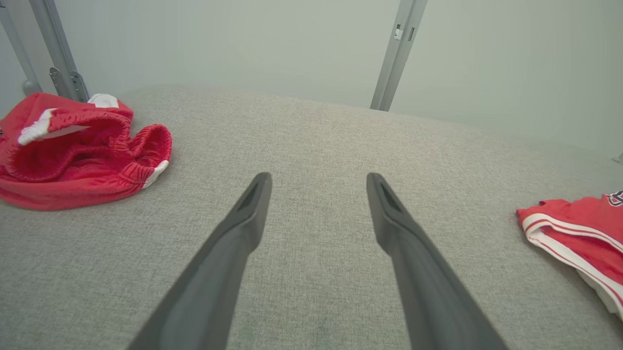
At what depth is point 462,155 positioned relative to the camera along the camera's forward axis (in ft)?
1.116

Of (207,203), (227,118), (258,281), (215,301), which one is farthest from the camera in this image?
(227,118)

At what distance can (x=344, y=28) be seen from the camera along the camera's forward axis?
586 millimetres

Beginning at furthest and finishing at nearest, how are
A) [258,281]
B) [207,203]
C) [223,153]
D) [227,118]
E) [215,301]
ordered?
1. [227,118]
2. [223,153]
3. [207,203]
4. [258,281]
5. [215,301]

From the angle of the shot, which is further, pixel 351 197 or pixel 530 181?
pixel 530 181

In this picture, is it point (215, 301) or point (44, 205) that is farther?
point (44, 205)

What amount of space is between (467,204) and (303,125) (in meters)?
0.225

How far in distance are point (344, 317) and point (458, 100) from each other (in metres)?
0.700

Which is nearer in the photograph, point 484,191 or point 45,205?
point 45,205

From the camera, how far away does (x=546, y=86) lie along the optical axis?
606 mm

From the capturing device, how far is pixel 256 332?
0.152 meters

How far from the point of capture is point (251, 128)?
0.317 meters

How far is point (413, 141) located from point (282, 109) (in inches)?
8.04

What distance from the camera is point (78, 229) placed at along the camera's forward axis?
0.178 metres

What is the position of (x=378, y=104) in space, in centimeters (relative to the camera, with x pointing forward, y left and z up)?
(69.5, -19.7, 20.9)

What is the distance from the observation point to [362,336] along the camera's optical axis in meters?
0.159

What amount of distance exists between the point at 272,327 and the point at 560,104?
90.7 cm

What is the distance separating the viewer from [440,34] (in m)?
0.570

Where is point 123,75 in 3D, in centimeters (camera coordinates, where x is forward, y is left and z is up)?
(67.1, 54.8, 29.0)

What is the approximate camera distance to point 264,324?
15.5 cm

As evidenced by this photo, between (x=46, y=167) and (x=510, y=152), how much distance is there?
1.913 feet

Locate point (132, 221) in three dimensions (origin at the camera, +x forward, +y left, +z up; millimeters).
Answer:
(192, 145, -38)

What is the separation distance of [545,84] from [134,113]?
925 millimetres
